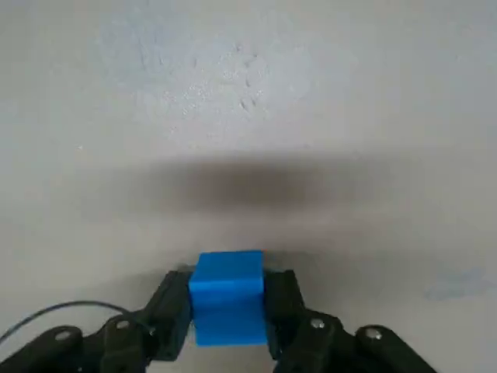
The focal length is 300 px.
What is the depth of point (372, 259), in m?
0.174
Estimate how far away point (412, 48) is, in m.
0.154
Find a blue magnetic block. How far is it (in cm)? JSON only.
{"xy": [227, 297], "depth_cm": 13.2}
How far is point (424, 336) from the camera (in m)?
0.182
